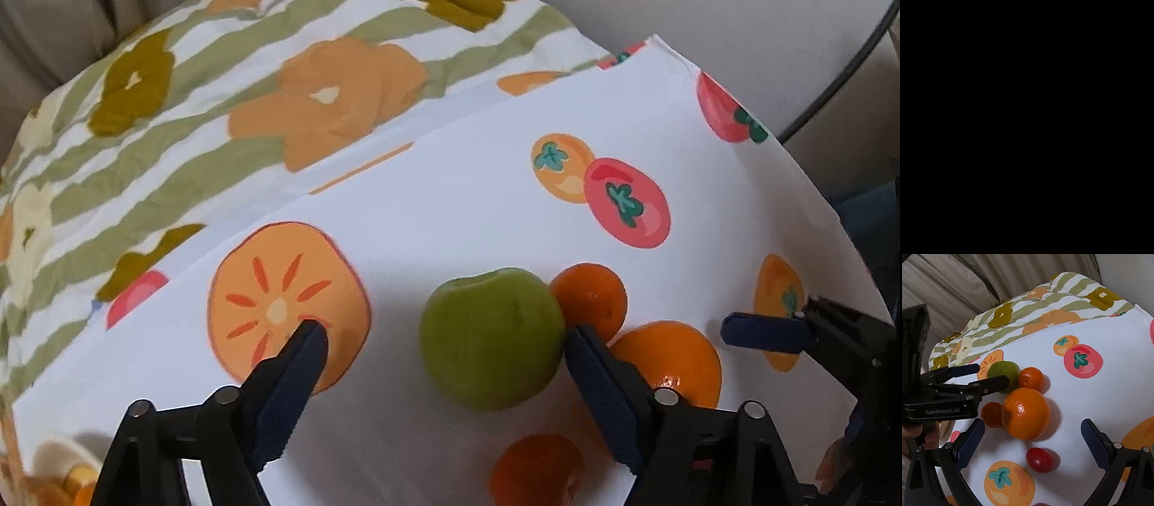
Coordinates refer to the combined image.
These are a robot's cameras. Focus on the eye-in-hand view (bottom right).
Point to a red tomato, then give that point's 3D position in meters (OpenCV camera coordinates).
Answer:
(1039, 459), at (0.012, 0.083, 0.104)

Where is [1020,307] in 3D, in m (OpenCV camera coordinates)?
(-0.052, -0.461, 0.649)

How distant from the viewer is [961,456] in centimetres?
6.0

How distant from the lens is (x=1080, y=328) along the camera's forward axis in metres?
0.194

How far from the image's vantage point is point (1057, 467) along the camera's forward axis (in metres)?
0.111

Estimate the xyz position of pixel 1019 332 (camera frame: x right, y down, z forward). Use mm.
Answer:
(-46, -250, 589)

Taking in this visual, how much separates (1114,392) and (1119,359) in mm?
53

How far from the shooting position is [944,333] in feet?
4.168

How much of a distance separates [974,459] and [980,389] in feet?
0.503

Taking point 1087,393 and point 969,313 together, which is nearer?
point 1087,393

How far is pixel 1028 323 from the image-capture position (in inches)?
23.68

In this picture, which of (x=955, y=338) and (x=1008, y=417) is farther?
(x=955, y=338)

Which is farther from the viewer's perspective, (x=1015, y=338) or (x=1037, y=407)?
(x=1015, y=338)

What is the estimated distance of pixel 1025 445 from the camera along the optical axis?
0.143m

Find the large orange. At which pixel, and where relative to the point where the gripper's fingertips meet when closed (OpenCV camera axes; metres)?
(1025, 412), offset (-0.007, -0.011, -0.012)

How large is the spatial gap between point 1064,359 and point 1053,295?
60.9 cm

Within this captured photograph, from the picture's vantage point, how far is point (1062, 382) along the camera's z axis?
0.533 ft

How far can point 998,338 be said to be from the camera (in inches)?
26.99

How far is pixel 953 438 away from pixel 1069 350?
309mm
